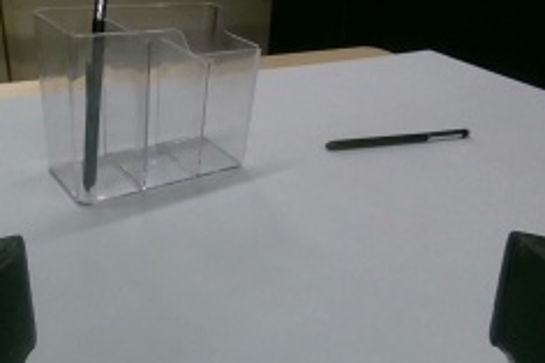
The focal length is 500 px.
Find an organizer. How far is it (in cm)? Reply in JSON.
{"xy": [160, 75], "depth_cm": 28.2}
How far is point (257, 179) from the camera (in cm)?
35.2
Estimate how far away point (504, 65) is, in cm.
109.2
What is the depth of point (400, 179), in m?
0.37
